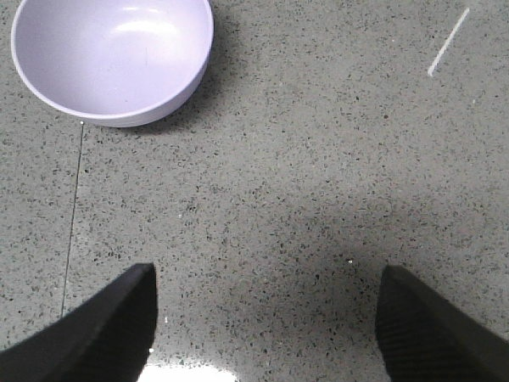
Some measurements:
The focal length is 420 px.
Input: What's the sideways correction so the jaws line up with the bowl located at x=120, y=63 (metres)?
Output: Left by 0.115m.
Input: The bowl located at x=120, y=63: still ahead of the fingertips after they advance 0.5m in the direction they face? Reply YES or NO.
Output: NO.
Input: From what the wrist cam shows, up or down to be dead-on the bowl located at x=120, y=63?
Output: Up.
